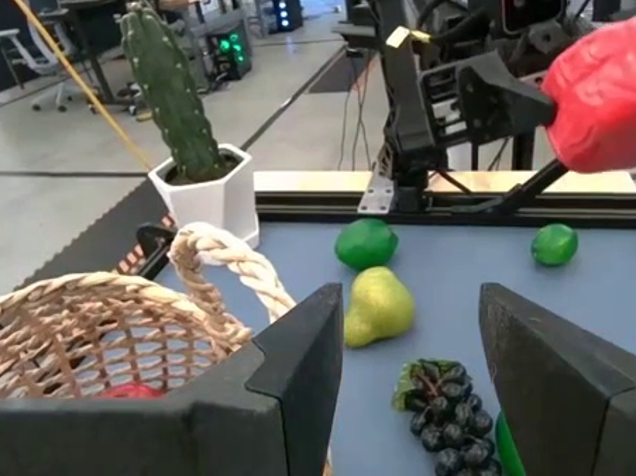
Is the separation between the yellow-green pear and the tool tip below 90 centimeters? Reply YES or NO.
YES
